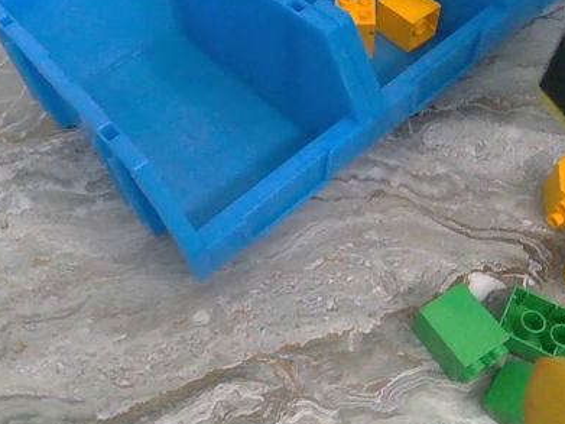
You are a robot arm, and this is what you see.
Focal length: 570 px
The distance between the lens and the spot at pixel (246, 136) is 43.5 cm.
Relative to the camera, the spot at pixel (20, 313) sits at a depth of 37.3 cm.
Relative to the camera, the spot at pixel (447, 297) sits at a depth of 33.5 cm.
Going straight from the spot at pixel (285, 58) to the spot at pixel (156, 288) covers 17.9 cm.
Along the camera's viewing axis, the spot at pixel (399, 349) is 35.3 cm out.
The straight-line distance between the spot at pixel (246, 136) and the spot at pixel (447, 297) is 18.9 cm.
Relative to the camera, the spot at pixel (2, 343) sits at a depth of 36.3 cm.
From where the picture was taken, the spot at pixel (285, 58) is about 38.5 cm away.
